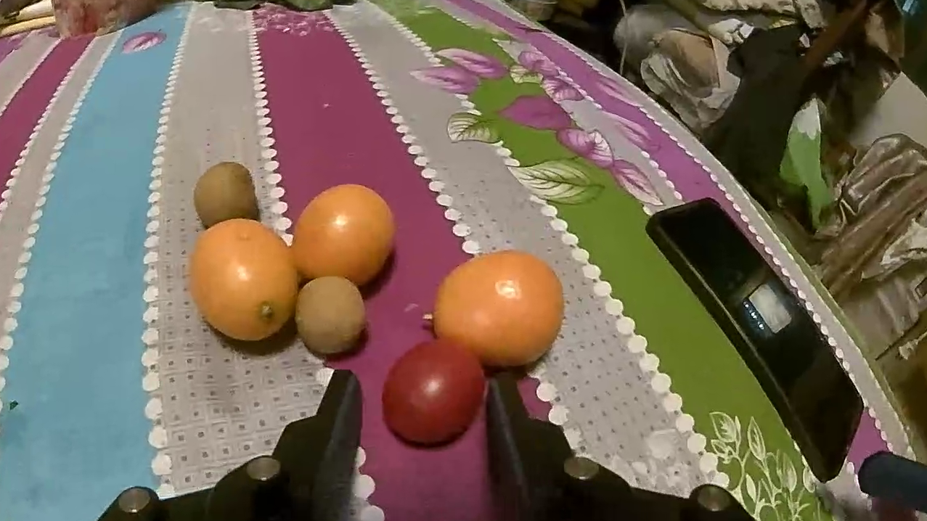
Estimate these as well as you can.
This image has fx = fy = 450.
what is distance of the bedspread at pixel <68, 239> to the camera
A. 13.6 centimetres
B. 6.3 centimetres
A. 13.6 centimetres

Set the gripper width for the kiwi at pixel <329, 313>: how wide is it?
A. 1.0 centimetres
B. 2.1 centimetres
B. 2.1 centimetres

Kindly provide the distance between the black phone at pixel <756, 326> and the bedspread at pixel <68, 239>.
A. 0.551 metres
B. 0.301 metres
B. 0.301 metres

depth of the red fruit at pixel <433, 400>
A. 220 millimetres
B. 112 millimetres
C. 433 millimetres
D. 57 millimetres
B. 112 millimetres

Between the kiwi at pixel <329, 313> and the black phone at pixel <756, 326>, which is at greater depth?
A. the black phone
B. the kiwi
A. the black phone

